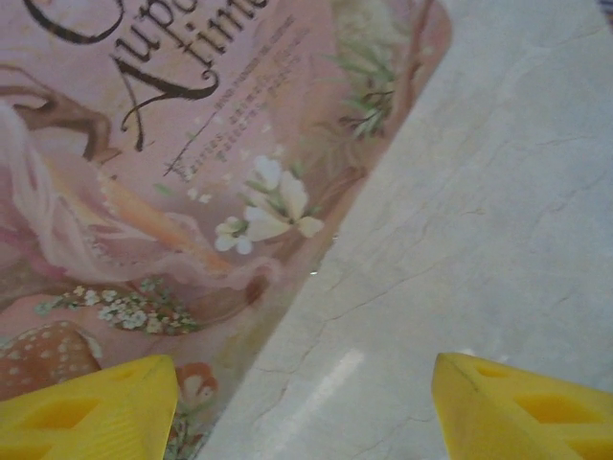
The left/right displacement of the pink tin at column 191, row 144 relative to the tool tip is 3.6 centimetres to the left.
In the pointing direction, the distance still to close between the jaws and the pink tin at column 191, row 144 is 5.2 centimetres.
